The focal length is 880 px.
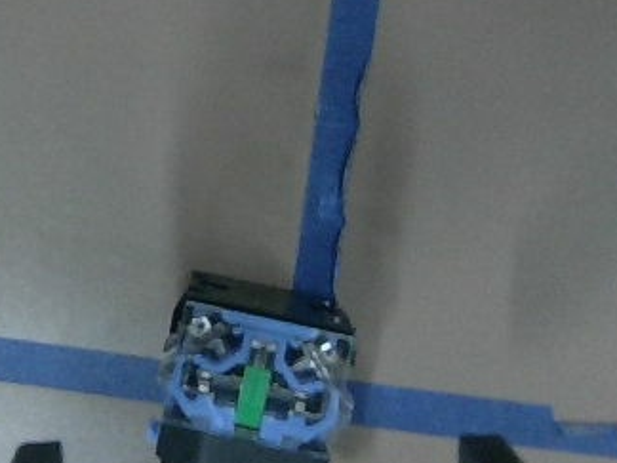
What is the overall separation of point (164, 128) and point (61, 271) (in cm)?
3.8

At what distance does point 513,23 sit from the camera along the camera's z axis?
0.187 m

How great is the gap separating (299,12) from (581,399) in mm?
102

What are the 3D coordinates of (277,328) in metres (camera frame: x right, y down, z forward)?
(-0.006, 0.018, 0.166)

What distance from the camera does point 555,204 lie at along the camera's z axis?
19.4 cm

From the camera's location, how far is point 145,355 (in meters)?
0.193

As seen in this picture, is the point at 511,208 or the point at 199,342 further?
the point at 511,208

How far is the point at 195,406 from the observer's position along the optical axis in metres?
0.167

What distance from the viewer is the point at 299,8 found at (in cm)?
18.3

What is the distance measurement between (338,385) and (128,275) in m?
0.051

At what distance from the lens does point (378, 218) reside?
192mm

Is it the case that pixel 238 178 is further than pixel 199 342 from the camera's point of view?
Yes

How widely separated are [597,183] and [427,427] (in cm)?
6.3

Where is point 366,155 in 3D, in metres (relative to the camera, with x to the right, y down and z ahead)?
(0.012, -0.016, 0.189)

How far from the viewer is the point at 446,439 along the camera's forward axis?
0.661 feet

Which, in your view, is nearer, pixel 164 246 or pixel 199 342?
pixel 199 342

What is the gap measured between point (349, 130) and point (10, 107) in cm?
7.2

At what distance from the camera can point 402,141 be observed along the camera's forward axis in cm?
19.0

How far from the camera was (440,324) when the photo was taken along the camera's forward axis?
0.647 feet

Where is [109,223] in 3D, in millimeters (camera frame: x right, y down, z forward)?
(-43, -1, 187)
